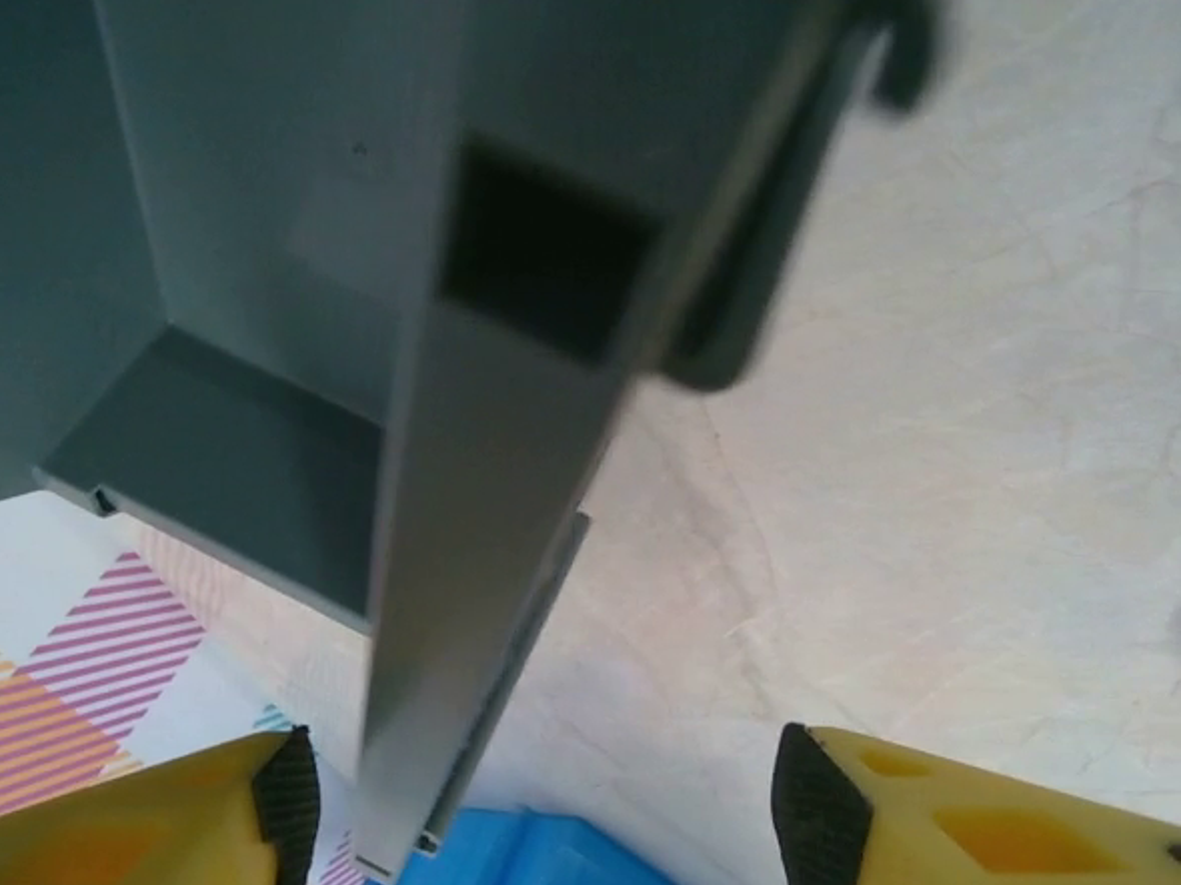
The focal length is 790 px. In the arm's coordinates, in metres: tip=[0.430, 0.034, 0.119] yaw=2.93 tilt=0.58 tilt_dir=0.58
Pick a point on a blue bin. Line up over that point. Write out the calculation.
Blue bin: pixel (521, 879)
Going straight down, the gripper lands at: (759, 284)
Gap right in the image ≈ -0.046 m
Gap up in the image ≈ -0.388 m
Image right, in the arm's axes = (cos(yaw), sin(yaw)) = (cos(2.93), sin(2.93)) = (-0.978, 0.210)
Image up, in the arm's axes = (-sin(yaw), cos(yaw)) = (-0.210, -0.978)
Move = gap right × image right + gap up × image up = -0.046 × (-0.978, 0.210) + (-0.388) × (-0.210, -0.978) = (0.126, 0.370) m
Goal = tip + move = (0.430, 0.034) + (0.126, 0.370) = (0.556, 0.404) m
Distance to move = √(0.126² + 0.370²) = 0.391 m
Lined up before the move (within 0.02 m)? 0.391 ≥ 0.02, so no
